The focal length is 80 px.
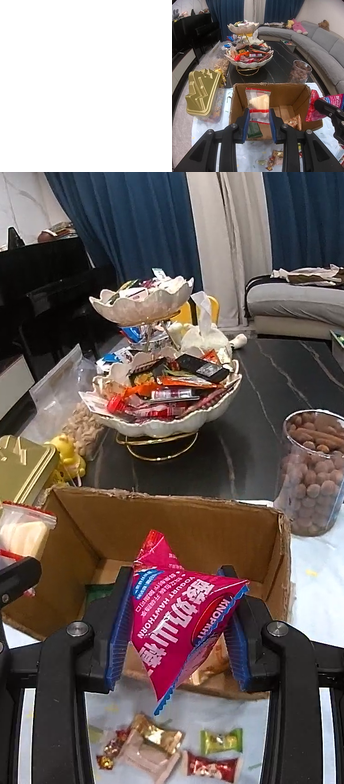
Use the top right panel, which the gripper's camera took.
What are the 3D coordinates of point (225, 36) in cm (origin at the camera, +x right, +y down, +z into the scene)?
(-97.5, -150.0, 195.5)

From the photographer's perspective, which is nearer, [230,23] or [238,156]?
[238,156]

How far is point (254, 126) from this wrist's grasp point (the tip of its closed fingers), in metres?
0.174

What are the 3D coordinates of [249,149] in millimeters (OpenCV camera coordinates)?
(-32, 229, 227)

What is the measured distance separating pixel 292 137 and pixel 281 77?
442mm

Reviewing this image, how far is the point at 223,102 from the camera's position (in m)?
0.352

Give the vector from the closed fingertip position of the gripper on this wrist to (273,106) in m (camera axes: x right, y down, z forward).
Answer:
(0.063, 0.044, 0.204)

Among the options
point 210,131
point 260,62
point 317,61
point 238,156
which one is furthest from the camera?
point 317,61

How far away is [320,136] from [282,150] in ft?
0.651

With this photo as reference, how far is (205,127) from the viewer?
26.4 centimetres

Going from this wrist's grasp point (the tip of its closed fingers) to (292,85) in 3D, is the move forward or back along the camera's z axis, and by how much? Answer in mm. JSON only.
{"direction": "forward", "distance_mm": 108}

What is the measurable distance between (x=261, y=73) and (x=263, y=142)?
1.235 ft

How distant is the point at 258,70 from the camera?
51.0cm

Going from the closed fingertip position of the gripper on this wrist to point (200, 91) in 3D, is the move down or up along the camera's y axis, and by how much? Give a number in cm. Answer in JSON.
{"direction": "up", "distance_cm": 2.7}

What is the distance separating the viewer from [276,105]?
0.331 m

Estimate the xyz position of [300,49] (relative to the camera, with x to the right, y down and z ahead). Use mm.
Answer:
(806, -694, 1280)

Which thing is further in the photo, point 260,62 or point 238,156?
point 260,62

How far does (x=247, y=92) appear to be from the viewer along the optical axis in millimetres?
126

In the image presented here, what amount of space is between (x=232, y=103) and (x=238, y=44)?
482 mm

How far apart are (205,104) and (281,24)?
90.34 inches

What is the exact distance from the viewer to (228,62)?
53.3 centimetres

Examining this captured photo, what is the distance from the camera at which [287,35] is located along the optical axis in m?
1.483

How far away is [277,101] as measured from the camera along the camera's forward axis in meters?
0.301

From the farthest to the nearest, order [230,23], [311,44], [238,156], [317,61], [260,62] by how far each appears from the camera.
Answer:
[230,23], [311,44], [317,61], [260,62], [238,156]

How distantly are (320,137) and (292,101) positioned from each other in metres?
0.238

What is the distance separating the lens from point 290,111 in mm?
322

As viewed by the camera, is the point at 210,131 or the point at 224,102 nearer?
the point at 210,131
